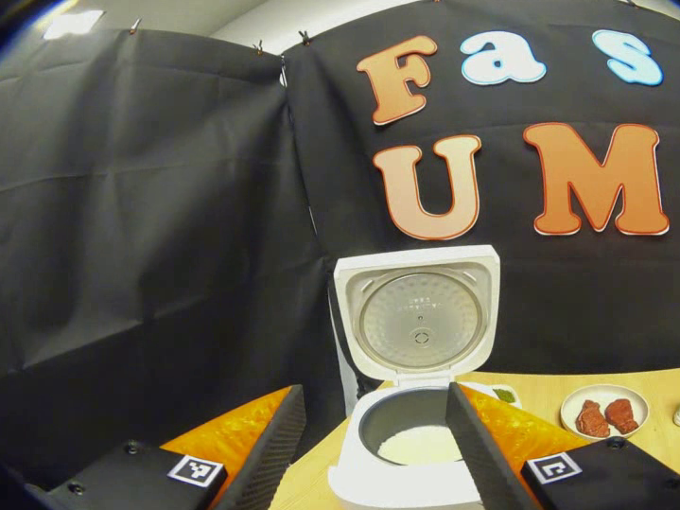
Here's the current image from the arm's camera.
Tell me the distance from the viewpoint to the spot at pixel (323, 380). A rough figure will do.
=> about 108 cm
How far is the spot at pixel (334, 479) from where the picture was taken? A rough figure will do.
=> about 23 cm
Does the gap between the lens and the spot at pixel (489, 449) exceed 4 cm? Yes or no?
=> yes
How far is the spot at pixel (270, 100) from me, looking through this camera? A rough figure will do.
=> about 101 cm
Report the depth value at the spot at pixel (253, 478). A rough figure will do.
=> about 7 cm
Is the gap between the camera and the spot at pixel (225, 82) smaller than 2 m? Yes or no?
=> yes
